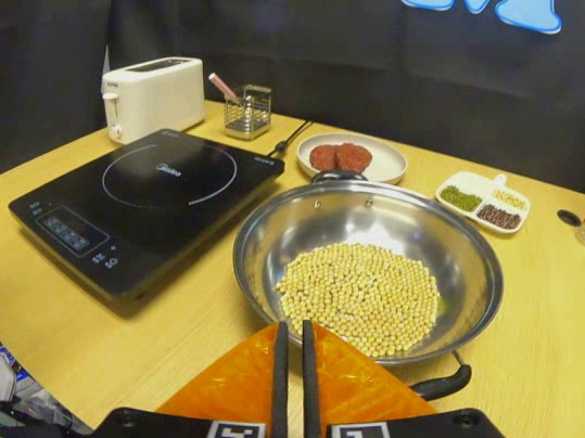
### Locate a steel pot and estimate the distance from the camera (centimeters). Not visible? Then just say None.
<366, 260>, 40 cm

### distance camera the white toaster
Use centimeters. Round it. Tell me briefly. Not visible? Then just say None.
Somewhere near 57 cm.

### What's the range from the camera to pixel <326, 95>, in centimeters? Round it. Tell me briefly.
Roughly 80 cm.

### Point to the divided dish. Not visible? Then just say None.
<488, 201>

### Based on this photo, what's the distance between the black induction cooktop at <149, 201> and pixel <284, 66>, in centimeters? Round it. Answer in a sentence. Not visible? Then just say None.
My estimate is 59 cm.

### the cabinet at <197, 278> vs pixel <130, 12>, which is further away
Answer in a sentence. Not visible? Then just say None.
None

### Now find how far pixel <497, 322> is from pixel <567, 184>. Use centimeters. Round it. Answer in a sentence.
I'd say 54 cm.

